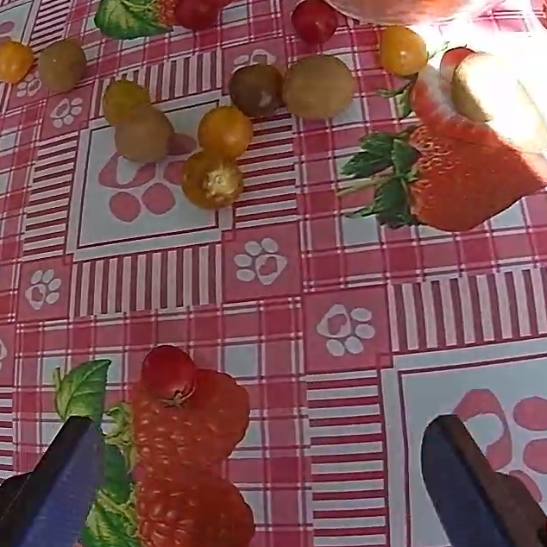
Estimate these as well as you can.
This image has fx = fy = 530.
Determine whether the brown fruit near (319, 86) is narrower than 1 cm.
no
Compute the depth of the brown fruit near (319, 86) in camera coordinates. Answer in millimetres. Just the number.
185
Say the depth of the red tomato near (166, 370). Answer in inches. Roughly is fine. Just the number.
7
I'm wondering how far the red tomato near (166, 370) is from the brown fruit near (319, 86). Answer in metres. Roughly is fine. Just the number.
0.12
